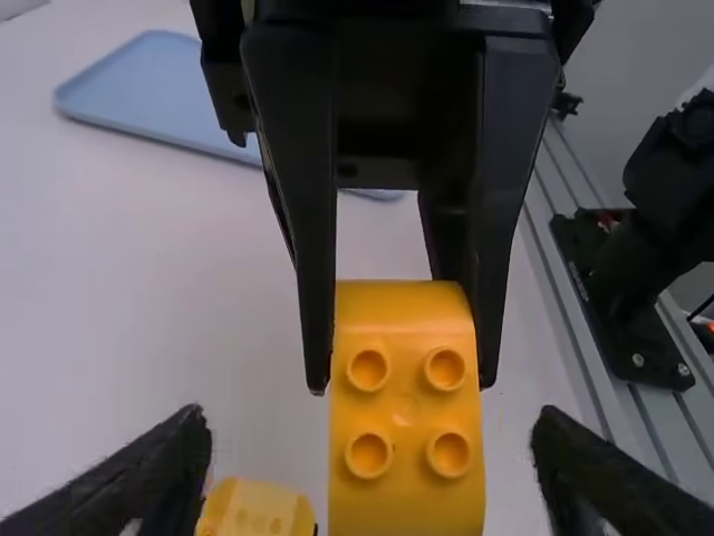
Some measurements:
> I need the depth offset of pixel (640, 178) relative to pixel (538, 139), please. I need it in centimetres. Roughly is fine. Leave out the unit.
23
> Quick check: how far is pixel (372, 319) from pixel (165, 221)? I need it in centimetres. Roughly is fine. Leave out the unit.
33
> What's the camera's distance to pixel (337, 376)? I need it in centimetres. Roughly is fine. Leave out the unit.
9
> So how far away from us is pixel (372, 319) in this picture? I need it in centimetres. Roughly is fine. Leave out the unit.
9
